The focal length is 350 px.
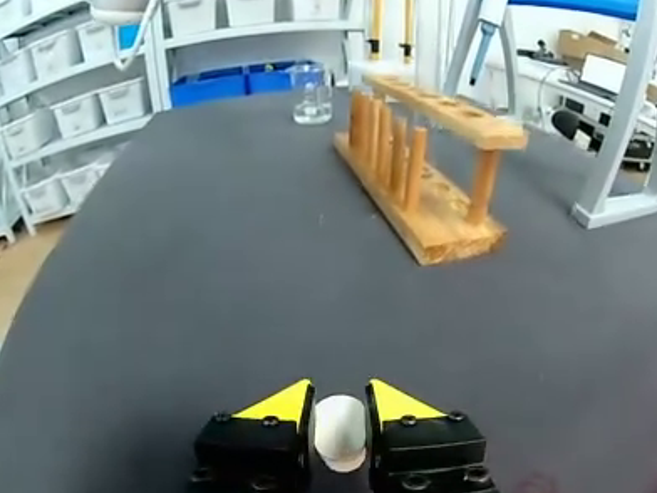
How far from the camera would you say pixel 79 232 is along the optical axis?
0.899 ft

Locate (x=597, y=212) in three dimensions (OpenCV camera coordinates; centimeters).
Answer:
(23.7, -3.3, 24.6)

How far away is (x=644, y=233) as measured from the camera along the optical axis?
0.781 feet

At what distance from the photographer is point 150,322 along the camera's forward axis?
0.183m

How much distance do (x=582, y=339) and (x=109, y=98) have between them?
86.56 inches

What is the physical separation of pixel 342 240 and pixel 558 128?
1.993m

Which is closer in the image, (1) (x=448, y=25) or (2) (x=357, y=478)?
(2) (x=357, y=478)

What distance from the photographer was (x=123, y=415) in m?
0.132

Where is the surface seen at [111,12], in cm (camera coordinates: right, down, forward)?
(-27.1, -29.0, 30.4)

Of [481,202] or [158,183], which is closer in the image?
[481,202]

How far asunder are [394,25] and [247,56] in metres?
1.061

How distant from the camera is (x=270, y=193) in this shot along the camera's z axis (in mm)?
312

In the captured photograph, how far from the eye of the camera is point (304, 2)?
61.31 inches

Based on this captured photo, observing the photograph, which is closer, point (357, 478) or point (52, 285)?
point (357, 478)

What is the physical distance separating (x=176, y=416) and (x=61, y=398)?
0.243 feet

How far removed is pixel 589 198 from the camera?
9.75 inches

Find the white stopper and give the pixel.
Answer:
(339, 433)

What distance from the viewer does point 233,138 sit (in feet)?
1.525
